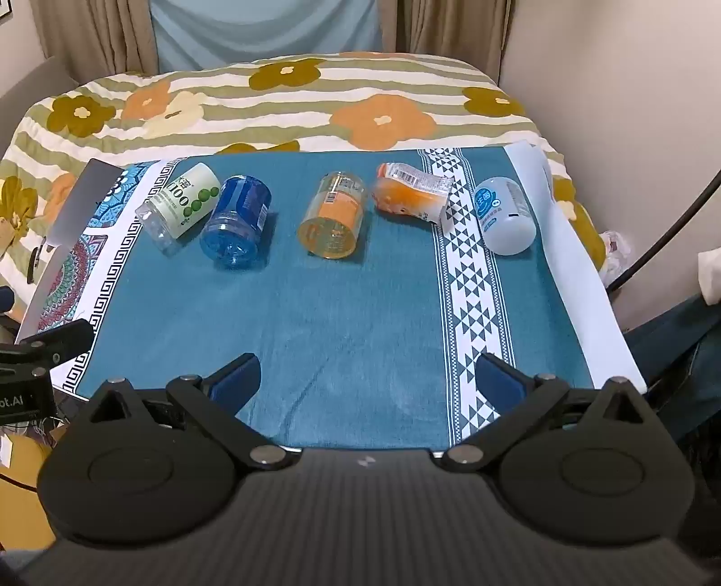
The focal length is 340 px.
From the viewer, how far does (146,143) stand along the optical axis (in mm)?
838

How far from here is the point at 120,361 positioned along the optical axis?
28.9 centimetres

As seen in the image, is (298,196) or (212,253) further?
(298,196)

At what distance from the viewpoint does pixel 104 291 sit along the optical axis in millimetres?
336

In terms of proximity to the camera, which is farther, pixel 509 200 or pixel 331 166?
pixel 331 166

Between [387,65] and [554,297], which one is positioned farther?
[387,65]

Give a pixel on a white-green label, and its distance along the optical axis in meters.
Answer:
(180,205), 0.346 meters

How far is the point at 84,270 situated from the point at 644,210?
1103 mm

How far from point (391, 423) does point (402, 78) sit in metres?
1.07

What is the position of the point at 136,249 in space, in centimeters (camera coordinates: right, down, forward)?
(-30.6, -4.0, 37.3)

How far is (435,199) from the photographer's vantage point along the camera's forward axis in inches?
13.67

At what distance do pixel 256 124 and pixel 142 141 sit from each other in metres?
0.41

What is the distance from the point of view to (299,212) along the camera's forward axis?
0.40 metres

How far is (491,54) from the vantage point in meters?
1.15

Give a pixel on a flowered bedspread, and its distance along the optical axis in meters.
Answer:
[316, 104], 0.891 meters

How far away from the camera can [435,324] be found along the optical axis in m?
0.32

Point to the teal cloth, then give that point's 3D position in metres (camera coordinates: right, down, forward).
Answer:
(343, 316), at (-0.021, 0.035, 0.326)

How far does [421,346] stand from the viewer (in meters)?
0.31

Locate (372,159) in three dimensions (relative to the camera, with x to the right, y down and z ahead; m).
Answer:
(0.011, -0.174, 0.464)

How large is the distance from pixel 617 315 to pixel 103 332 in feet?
3.61

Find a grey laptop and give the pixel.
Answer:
(77,203)
